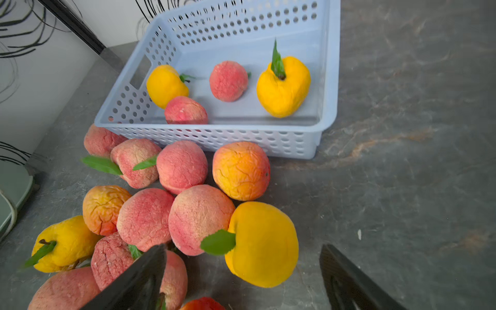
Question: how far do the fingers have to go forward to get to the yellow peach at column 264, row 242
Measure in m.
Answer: The yellow peach at column 264, row 242 is 0.035 metres ahead.

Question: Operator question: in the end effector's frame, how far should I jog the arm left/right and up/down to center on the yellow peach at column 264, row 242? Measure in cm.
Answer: It's 1.7 centimetres to the right and 3.7 centimetres down in the gripper's frame.

